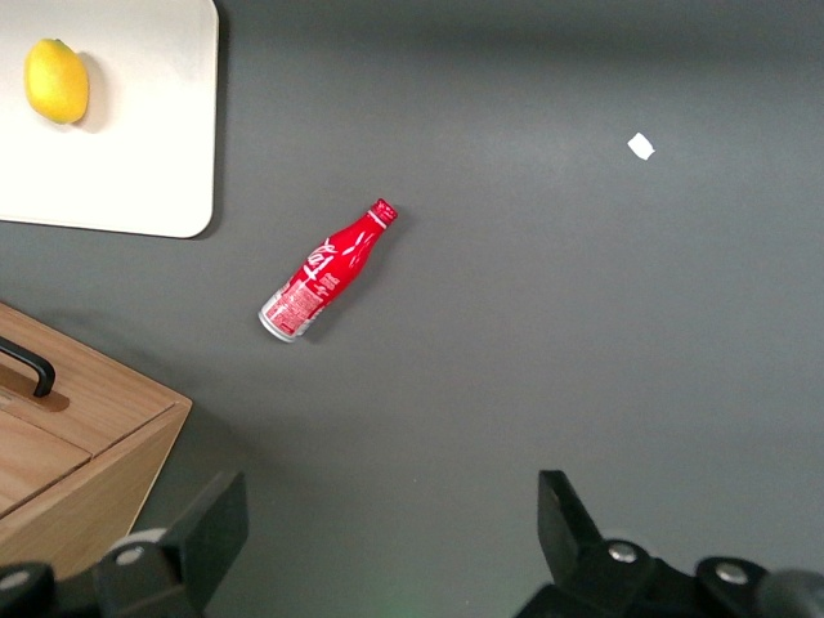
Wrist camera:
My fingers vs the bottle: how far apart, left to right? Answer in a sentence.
I'd say 7.8 cm left.
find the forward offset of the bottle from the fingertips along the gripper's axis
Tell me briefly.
37.7 cm or so.
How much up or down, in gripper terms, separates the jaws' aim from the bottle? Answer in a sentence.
Nudge it 5.4 cm up.
